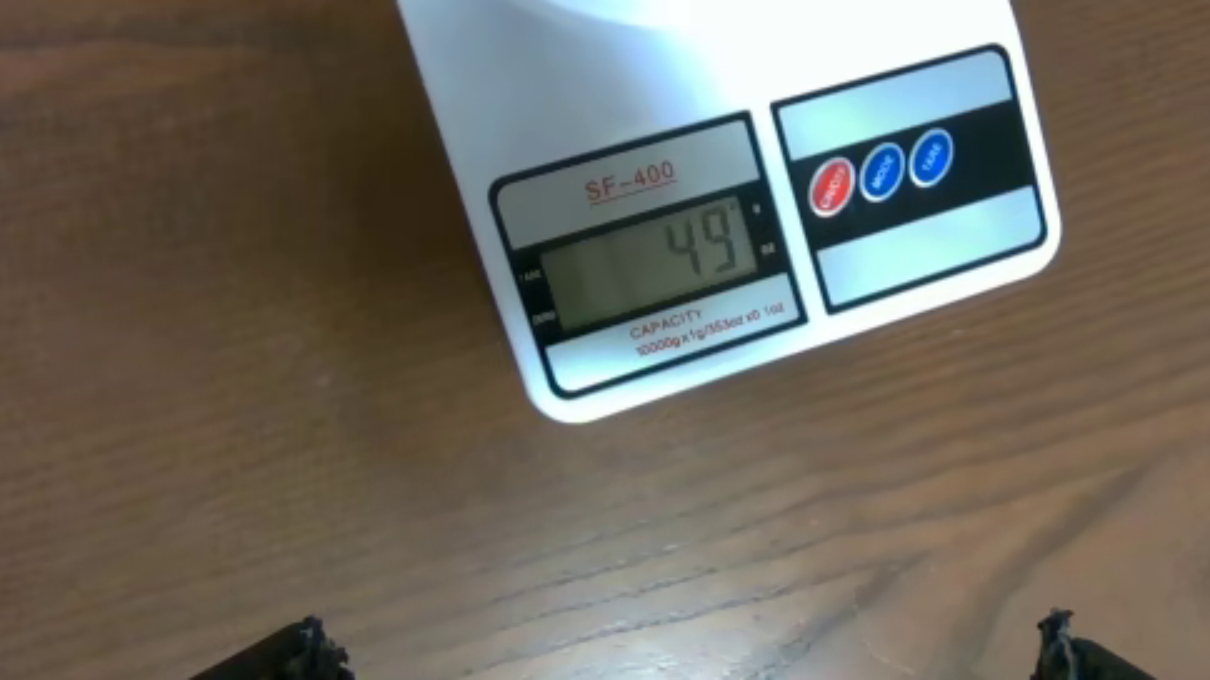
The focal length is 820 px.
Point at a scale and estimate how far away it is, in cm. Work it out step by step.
Pixel: (743, 123)
Edges: (460, 192), (1011, 13)
Size in pixels = sqrt((1011 - 460)^2 + (192 - 13)^2) = 579 px
Physical size: about 15.1 cm
Distance = focal length * physical size / size in pixels = 820 * 15.1 / 579 = 21.4 cm
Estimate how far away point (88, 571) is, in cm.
19.4
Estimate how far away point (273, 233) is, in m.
0.203
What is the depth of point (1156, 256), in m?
0.245
